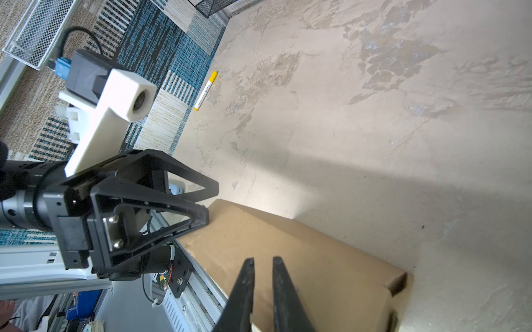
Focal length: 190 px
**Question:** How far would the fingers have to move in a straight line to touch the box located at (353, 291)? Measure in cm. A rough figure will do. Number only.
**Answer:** 5

